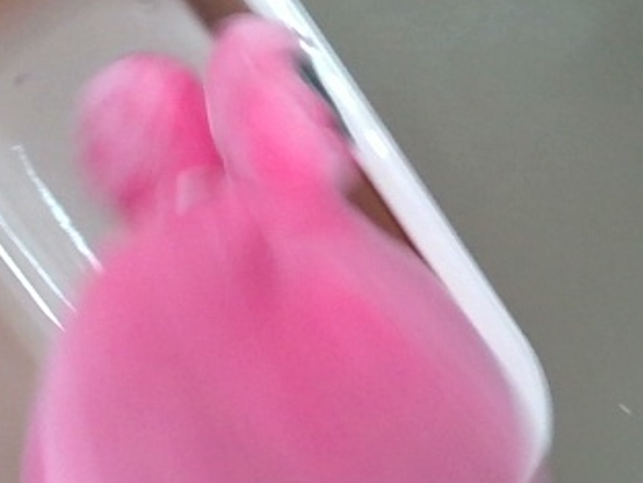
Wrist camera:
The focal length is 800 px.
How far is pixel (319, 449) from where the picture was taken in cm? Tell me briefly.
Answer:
Pixel (319, 449) sits 27.2 centimetres from the camera.
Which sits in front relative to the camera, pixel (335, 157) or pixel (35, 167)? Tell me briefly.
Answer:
Looking at pixel (335, 157) and pixel (35, 167), what sits nearer the lens is pixel (335, 157).
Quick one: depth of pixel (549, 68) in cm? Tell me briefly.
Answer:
The depth of pixel (549, 68) is 39.8 centimetres.
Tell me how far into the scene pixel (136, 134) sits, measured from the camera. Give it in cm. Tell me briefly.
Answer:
In camera coordinates, pixel (136, 134) has a depth of 36.4 centimetres.
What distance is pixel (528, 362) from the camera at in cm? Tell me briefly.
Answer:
The estimated depth of pixel (528, 362) from the camera is 28.3 centimetres.
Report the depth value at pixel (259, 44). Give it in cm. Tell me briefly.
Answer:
Pixel (259, 44) sits 28.8 centimetres from the camera.
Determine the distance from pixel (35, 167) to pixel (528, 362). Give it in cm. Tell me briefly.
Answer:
From pixel (35, 167) to pixel (528, 362) it is 27.5 centimetres.
